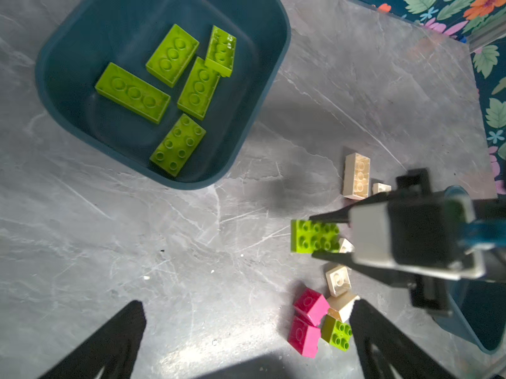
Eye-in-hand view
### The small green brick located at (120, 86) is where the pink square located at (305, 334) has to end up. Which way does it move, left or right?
Left.

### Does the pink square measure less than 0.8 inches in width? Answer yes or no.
No.

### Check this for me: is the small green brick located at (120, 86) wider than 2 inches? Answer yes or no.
No.

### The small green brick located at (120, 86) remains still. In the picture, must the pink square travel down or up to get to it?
Up.

